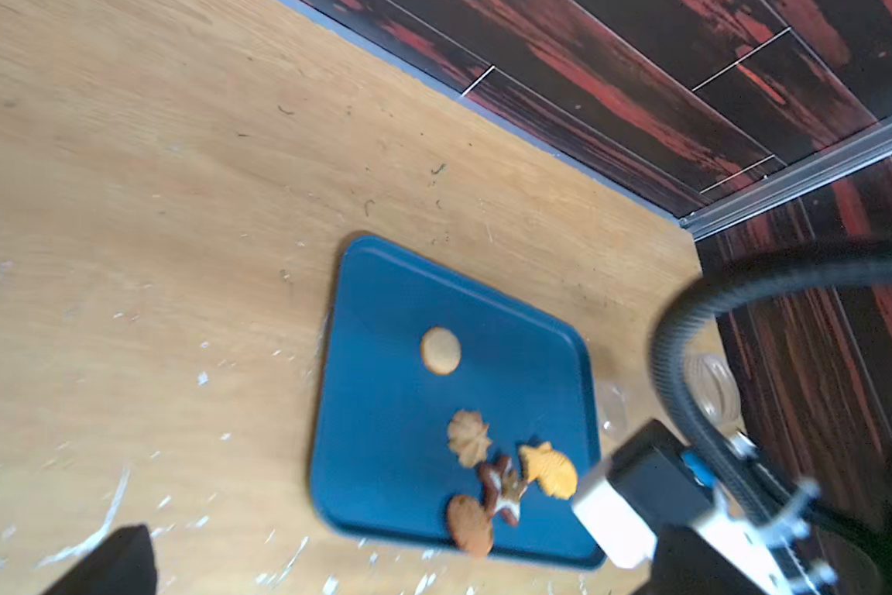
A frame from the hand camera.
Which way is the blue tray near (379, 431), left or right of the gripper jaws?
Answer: left
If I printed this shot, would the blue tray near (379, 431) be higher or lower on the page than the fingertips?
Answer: higher
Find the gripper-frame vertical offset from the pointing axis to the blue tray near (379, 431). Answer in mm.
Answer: down by 202
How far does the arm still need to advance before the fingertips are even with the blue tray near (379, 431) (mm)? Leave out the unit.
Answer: 236
